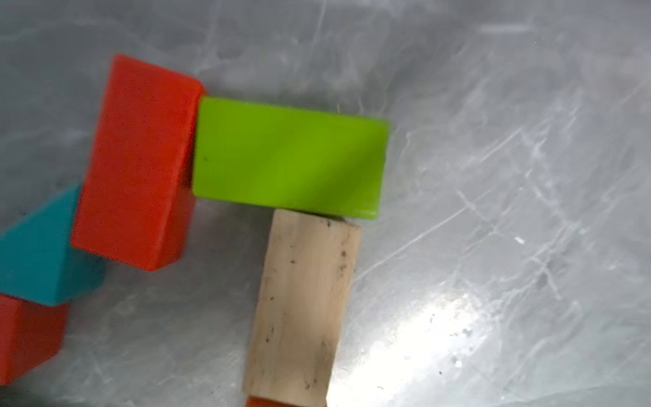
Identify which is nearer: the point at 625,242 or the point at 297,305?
the point at 297,305

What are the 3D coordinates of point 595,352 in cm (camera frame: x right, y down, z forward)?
(10.9, 5.7, 14.8)

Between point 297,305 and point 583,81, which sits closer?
point 297,305

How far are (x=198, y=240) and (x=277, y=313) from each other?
4.8 cm

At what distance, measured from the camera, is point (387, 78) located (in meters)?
0.144

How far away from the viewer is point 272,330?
114 mm

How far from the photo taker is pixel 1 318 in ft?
0.350

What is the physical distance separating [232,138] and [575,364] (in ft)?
0.518

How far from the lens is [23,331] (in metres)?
0.112

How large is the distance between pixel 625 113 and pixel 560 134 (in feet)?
0.082

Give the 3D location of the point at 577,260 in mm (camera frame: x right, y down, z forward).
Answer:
(100, 22, 148)

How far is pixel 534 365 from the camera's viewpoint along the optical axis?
0.481 ft

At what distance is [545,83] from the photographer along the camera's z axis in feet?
0.484

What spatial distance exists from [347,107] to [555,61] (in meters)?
0.080

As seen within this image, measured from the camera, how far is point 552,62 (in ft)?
0.485

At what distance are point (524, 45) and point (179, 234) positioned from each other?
14.6cm

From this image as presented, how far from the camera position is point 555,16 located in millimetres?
148

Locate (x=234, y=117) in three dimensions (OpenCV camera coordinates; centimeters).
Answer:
(-2.8, -2.4, 11.0)

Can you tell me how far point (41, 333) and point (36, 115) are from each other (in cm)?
7.9

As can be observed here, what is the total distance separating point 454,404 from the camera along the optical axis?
0.474 ft
